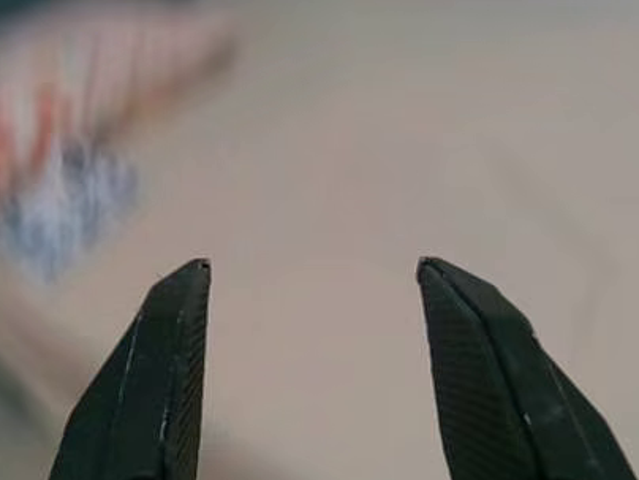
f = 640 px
> Given point (45, 60) and point (130, 374), return the one farther from the camera.
Point (45, 60).
> Seen from the camera, which is farther off, point (127, 447) or the pillow seen at (16, 122)?
The pillow seen at (16, 122).
> How far back from the lens is point (461, 118)?
Around 81.3 centimeters.
